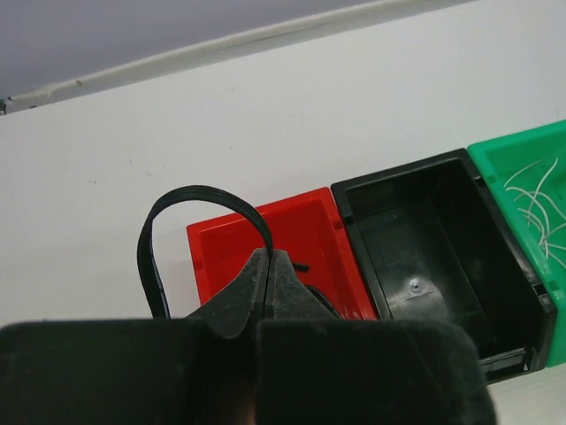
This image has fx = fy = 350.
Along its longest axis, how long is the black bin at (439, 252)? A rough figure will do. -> 0.18 m.
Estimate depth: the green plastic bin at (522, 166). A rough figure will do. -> 0.32 m.
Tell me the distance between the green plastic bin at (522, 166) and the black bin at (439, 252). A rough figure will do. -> 0.11 m.
